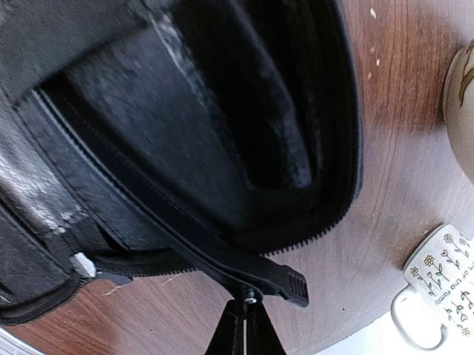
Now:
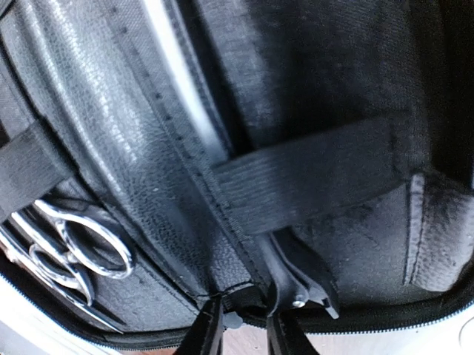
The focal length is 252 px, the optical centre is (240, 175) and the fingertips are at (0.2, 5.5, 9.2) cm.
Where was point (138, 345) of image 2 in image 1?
[27, 316]
